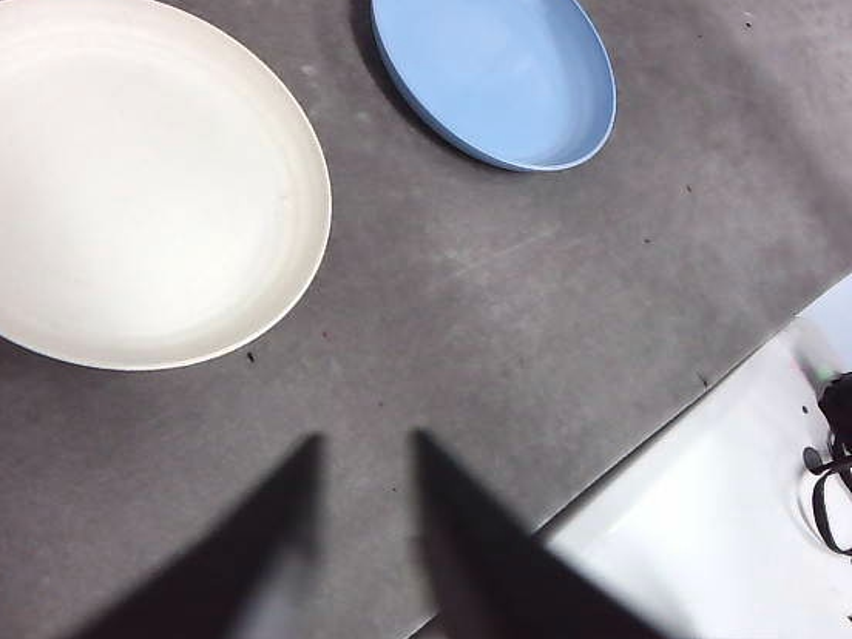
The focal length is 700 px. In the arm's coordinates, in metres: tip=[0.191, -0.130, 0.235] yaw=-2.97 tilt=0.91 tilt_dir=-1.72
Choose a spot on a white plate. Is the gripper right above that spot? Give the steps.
White plate: pixel (104, 179)
Where the gripper would land: (181, 574)
Error right in the image ≈ -0.062 m
Error up in the image ≈ 0.177 m
Image right, in the arm's axes = (cos(yaw), sin(yaw)) = (cos(-2.97), sin(-2.97)) = (-0.985, -0.171)
Image up, in the arm's axes = (-sin(yaw), cos(yaw)) = (0.171, -0.985)
Move = error right × image right + error up × image up = -0.062 × (-0.985, -0.171) + 0.177 × (0.171, -0.985) = (0.091, -0.164) m
Target = tip + move = (0.191, -0.130) + (0.091, -0.164) = (0.282, -0.294) m
Length of the move = √(0.091² + (-0.164)²) = 0.188 m
Lined up (within 0.02 m)? 0.188 ≥ 0.02, so no
